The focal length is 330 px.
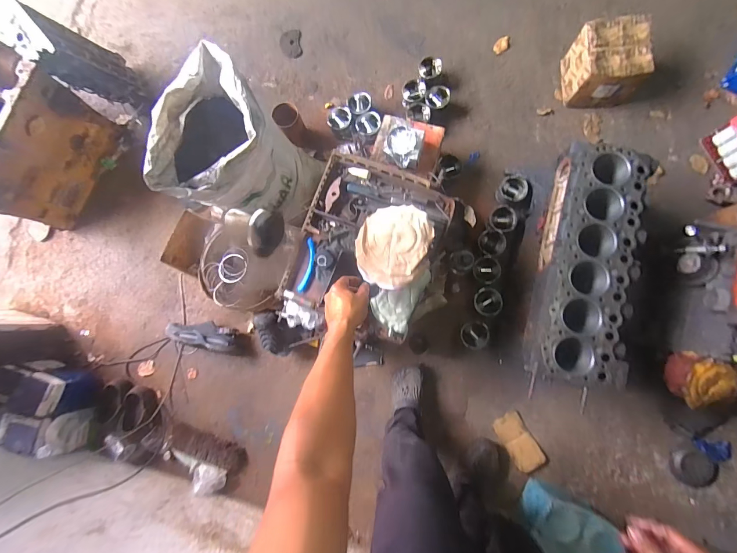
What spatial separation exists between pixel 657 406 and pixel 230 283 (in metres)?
1.45

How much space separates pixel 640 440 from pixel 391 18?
6.014 ft

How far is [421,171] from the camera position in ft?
3.77

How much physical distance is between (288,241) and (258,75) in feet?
3.09

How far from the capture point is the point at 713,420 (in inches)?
43.05

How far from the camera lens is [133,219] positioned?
58.23 inches

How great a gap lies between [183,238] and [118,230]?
0.50 meters

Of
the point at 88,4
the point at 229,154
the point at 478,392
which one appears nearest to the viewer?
the point at 229,154

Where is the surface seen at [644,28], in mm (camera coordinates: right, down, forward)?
(925, -830, 1122)

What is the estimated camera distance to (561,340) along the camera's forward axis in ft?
2.96

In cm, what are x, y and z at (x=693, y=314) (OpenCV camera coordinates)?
(97.5, 11.4, 100.4)

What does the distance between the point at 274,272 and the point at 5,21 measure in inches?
44.91

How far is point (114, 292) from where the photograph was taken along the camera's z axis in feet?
4.47

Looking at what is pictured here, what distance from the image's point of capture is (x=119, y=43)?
145.5 cm

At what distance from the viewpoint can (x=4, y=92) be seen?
1040 millimetres

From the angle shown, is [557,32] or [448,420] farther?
[557,32]

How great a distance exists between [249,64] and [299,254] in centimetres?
106.3

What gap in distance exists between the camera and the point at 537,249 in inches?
41.51

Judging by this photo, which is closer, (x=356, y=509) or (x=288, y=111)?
(x=356, y=509)

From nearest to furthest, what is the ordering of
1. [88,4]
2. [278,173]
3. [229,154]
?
[229,154]
[278,173]
[88,4]

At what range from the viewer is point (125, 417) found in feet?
4.12

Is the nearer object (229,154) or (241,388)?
(229,154)

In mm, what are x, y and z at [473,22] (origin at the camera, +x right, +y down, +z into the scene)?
(423, -1025, 1354)
